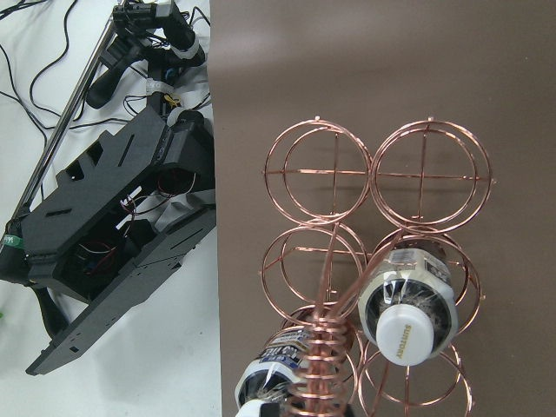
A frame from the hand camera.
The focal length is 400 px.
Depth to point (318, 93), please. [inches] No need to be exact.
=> Point (318, 93) sits about 18 inches away.
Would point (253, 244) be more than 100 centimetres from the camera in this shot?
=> No.
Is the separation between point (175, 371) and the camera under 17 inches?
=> No.
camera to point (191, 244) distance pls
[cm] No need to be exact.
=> Close to 59 centimetres.
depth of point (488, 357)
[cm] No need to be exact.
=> 42 centimetres or so.
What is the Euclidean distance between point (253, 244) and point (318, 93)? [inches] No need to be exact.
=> ~8 inches
